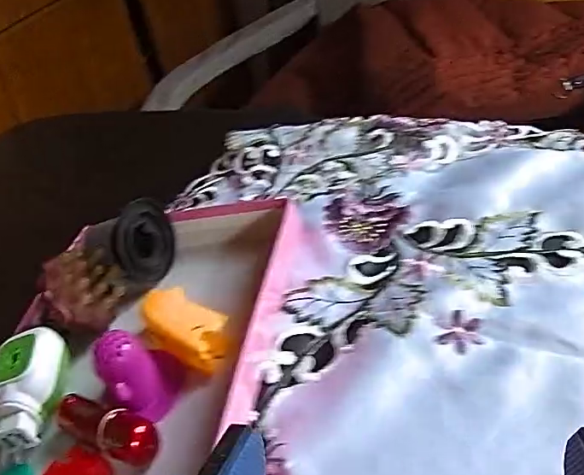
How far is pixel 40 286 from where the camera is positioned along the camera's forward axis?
0.320m

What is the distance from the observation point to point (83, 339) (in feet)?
1.141

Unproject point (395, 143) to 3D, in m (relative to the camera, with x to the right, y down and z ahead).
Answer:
(0.084, -0.079, 0.428)

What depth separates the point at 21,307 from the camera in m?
0.417

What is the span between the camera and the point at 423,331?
0.895 ft

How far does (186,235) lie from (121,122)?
14.60 inches

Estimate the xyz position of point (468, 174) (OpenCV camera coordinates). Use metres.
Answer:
(0.132, -0.049, 0.382)

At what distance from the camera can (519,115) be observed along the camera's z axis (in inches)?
21.56

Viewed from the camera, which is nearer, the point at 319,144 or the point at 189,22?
the point at 319,144

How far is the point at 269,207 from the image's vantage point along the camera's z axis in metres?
0.362

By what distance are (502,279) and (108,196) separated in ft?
1.295

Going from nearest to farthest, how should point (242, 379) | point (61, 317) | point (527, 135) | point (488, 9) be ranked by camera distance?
point (242, 379) < point (61, 317) < point (527, 135) < point (488, 9)

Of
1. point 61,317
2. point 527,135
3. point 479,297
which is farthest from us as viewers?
point 527,135

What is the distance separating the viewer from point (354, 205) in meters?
0.384

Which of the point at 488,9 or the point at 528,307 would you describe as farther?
the point at 488,9

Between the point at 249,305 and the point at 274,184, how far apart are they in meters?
0.137

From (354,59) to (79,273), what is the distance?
1.839 feet

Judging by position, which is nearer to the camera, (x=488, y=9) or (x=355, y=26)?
(x=488, y=9)

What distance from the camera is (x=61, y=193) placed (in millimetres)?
567

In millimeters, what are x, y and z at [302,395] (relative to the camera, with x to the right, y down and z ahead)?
(4, 84, 273)

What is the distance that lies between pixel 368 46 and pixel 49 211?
48.5 centimetres

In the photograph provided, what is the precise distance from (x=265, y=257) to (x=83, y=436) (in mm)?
169

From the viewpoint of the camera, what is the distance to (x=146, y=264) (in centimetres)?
36.2
